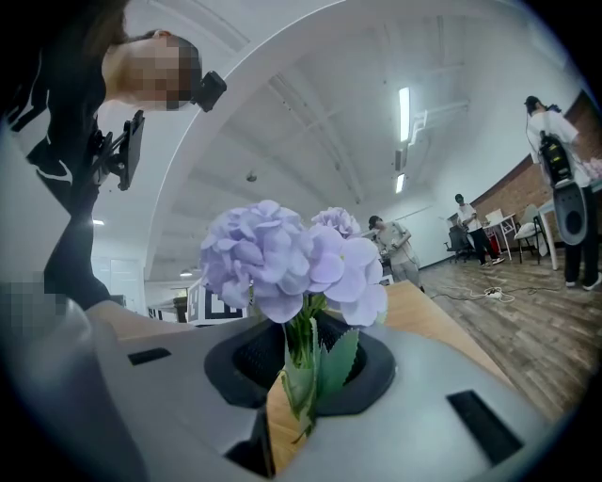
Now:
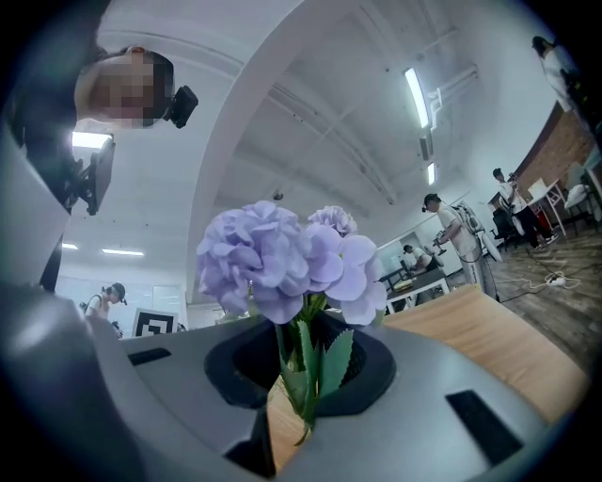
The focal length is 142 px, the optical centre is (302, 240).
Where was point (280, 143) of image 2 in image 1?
[264, 126]
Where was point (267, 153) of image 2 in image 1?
[248, 134]
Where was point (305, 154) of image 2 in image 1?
[285, 142]
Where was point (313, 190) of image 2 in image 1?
[287, 178]
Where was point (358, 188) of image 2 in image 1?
[330, 184]
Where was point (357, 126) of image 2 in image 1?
[341, 126]
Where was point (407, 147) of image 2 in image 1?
[383, 155]
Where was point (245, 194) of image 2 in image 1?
[217, 170]
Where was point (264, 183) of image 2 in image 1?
[240, 162]
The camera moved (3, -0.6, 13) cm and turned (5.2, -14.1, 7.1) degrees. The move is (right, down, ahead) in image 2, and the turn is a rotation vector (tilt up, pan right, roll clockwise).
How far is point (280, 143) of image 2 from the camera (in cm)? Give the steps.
Same point in image 1: (264, 126)
Lens distortion: too large to triangulate
Depth by eye: about 231.6 cm
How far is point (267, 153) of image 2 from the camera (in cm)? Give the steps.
Same point in image 1: (248, 134)
Lens distortion: too large to triangulate
Depth by eye: about 243.2 cm
